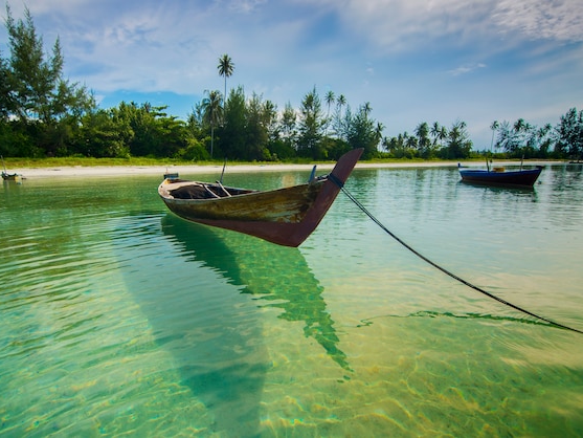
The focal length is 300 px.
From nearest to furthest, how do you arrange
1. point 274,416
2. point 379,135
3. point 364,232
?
point 274,416 → point 364,232 → point 379,135

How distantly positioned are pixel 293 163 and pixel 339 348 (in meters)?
49.6

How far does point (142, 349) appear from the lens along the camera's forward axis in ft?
11.0

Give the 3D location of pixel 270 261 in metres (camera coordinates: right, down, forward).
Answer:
(-0.46, 0.92, 6.43)

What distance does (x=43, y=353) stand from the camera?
3.26 meters

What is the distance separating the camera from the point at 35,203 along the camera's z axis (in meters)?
12.9

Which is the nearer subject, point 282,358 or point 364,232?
point 282,358

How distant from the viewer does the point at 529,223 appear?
33.0ft

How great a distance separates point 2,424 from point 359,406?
3046mm

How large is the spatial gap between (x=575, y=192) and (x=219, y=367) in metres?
24.4

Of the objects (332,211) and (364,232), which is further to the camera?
(332,211)

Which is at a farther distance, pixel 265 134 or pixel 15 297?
pixel 265 134

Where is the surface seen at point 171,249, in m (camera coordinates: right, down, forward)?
(-2.87, 0.73, 7.01)

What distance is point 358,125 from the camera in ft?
215

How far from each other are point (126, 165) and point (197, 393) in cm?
3628

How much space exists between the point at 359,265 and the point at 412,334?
7.90 feet

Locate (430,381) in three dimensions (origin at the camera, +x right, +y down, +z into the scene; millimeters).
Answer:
(1368, 1604, 2982)

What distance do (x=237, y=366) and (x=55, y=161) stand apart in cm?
3634

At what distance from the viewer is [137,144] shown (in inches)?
1633

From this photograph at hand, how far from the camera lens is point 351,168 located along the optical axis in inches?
180

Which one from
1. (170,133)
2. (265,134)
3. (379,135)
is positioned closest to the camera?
(170,133)

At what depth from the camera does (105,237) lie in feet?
26.2

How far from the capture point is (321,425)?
2.50 metres
